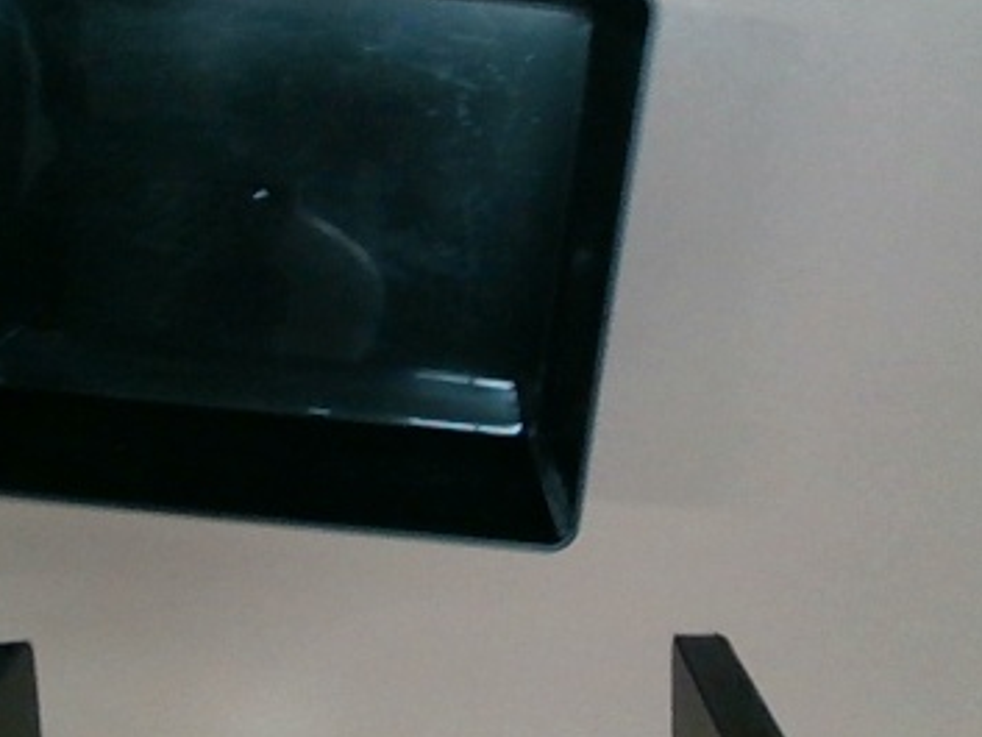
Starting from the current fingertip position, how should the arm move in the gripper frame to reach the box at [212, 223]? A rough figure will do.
For the jaws to reach the box at [212, 223], they need to travel 0.09 metres left, 0.04 metres up and 0.37 metres forward.
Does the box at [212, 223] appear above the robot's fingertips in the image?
Yes.
